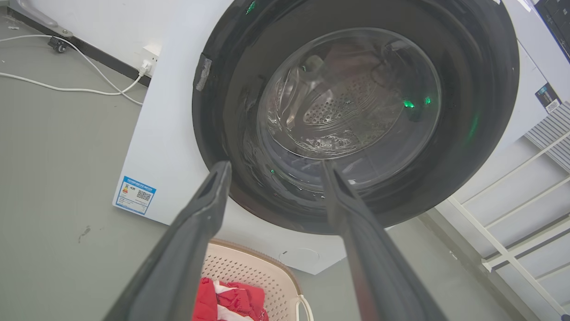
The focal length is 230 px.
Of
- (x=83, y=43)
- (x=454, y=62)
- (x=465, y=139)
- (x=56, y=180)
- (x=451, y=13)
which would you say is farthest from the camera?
(x=83, y=43)

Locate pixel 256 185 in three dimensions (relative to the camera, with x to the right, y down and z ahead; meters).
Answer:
(-0.057, 0.049, 0.455)

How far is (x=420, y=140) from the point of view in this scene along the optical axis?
1.357 feet

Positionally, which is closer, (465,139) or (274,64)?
(274,64)

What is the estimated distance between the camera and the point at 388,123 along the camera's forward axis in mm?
442

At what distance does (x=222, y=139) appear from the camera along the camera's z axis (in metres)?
0.383

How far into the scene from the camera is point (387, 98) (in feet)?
1.335

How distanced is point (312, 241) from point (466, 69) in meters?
0.501

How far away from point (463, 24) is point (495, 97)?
12.9 centimetres

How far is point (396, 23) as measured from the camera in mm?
298

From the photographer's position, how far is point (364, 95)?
0.410 meters

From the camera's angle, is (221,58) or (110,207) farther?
(110,207)

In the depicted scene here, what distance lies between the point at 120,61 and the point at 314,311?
1206 mm

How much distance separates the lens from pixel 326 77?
1.262ft

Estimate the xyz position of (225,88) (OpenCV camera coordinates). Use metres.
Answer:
(-0.088, -0.106, 0.330)

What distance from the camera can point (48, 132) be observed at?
594 millimetres

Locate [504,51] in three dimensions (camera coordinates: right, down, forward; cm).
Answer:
(30.5, -15.0, 30.0)

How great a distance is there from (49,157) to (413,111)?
2.807 feet

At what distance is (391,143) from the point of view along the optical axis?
1.500ft

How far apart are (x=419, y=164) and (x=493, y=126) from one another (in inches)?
4.98

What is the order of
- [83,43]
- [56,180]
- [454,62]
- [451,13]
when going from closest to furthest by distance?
[451,13] → [454,62] → [56,180] → [83,43]

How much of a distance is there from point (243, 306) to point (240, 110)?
0.428m
